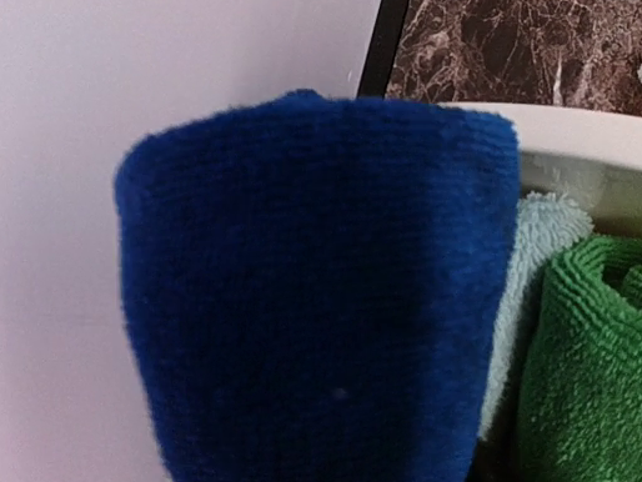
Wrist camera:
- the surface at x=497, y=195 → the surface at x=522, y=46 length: 12.9 centimeters
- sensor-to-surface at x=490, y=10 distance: 14.9 centimeters
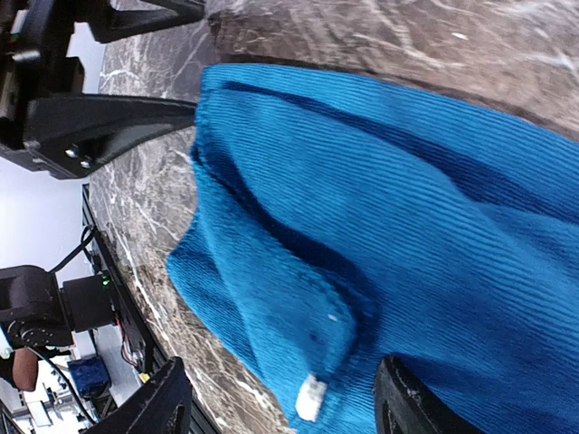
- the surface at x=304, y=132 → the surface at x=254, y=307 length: 6.6 centimeters
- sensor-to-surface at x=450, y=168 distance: 7.4 centimeters
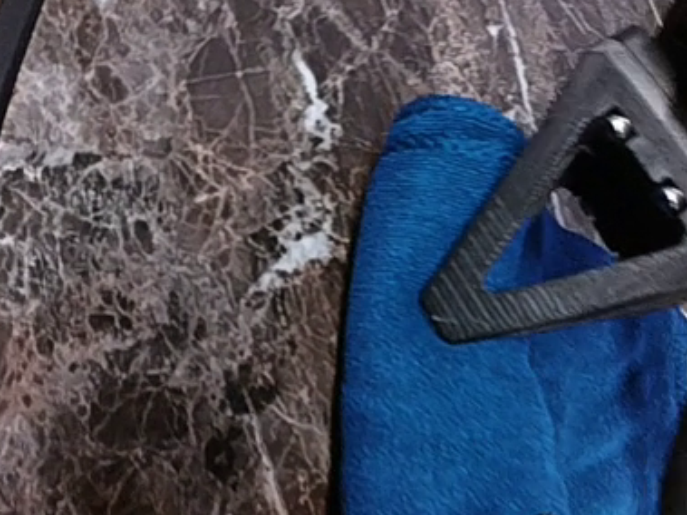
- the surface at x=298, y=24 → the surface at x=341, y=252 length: 7.5 centimeters
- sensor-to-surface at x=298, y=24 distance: 18.6 centimeters
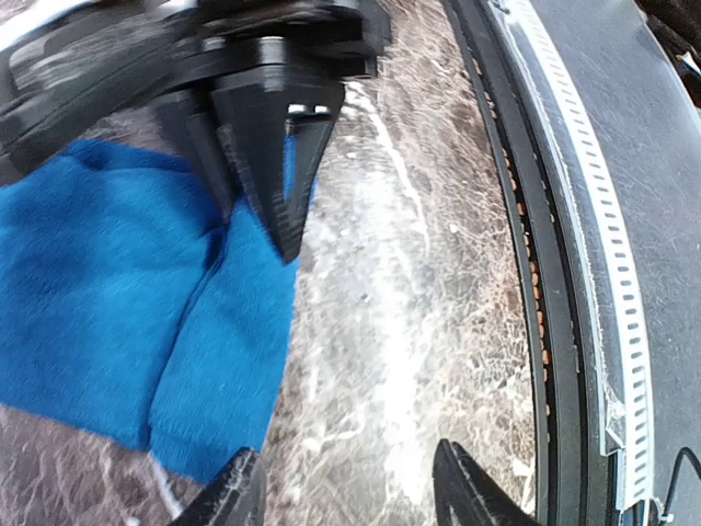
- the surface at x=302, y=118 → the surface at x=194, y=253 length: 7.5 centimeters
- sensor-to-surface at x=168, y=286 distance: 15.3 centimeters
